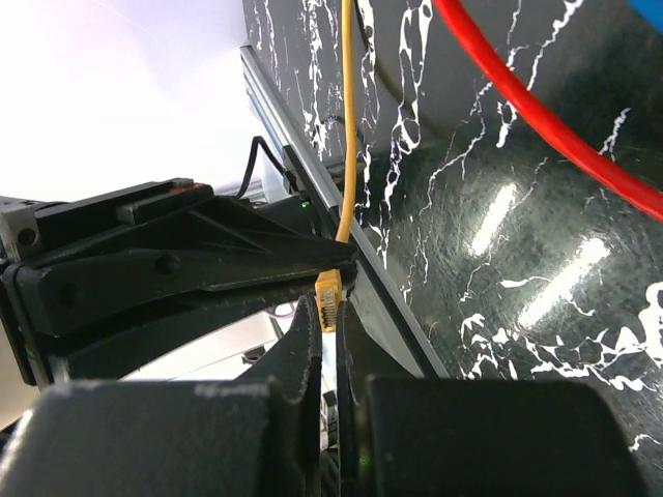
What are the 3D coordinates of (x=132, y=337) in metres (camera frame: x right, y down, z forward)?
(-0.078, 0.032, 0.154)

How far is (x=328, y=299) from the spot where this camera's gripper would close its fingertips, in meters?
0.003

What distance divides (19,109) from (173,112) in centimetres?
20.4

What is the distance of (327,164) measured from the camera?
396mm

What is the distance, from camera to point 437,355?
30.1 centimetres

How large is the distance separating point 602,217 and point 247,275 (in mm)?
134

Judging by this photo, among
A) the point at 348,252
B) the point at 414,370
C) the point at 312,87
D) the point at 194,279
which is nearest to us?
the point at 414,370

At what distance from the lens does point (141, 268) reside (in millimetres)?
148

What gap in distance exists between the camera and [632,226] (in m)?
0.127

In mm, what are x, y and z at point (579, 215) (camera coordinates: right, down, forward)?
(88, -13, 145)

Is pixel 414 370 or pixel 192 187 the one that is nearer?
pixel 414 370

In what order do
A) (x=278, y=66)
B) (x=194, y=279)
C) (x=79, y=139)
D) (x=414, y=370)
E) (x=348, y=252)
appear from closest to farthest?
1. (x=414, y=370)
2. (x=194, y=279)
3. (x=348, y=252)
4. (x=278, y=66)
5. (x=79, y=139)

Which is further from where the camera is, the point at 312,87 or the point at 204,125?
the point at 204,125

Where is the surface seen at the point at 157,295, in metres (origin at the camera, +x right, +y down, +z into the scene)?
(-0.068, 0.016, 0.155)

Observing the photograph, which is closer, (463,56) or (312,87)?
(463,56)

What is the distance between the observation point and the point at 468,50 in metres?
0.114

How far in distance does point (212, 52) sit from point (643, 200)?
0.624m

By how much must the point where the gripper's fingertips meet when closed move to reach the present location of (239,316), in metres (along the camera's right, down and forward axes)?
(-0.040, 0.008, 0.027)

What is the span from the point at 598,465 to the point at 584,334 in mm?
154

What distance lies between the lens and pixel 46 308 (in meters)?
0.129

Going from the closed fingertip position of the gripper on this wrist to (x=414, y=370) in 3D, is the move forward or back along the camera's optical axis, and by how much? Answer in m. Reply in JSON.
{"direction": "back", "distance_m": 0.067}

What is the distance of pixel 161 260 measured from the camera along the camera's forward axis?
15.4 cm

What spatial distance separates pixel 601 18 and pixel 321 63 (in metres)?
0.244

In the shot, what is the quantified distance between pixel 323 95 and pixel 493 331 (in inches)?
9.31

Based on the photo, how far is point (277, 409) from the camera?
0.047 metres

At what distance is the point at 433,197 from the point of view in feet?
0.770

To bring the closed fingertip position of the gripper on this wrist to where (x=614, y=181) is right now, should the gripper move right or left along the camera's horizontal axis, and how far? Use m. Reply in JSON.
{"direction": "right", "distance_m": 0.078}
